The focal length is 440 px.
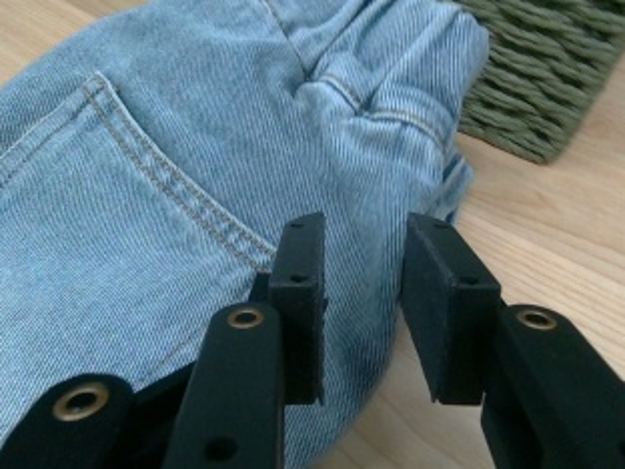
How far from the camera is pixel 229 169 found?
171mm

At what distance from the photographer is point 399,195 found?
0.13m

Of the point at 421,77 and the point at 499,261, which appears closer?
the point at 421,77

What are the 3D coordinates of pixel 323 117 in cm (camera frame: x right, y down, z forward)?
(0.4, -4.3, 16.0)

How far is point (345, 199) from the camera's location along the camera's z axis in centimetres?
14.9

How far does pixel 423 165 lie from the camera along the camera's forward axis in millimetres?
132

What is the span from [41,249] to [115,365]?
0.220 ft

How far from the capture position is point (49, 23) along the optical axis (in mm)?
283

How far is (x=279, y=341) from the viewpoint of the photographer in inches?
2.60

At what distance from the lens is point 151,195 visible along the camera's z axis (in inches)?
6.91

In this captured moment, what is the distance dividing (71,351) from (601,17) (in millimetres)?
211

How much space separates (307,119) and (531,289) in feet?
0.35

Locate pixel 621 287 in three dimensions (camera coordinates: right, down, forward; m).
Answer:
(0.116, 0.020, 0.160)

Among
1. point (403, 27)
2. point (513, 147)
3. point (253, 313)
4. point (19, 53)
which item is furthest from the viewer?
point (19, 53)

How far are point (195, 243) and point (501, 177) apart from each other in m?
0.14

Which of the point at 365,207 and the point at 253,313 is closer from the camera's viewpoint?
the point at 253,313

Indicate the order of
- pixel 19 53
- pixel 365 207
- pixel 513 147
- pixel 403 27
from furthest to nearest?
pixel 19 53 → pixel 513 147 → pixel 403 27 → pixel 365 207

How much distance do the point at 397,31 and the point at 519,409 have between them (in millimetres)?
143

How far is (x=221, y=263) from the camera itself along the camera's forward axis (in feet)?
0.54

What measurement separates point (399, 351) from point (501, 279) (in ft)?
0.16

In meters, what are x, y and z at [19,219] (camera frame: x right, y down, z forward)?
(-0.121, -0.006, 0.181)

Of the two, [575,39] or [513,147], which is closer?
[575,39]

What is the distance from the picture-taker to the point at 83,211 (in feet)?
0.58
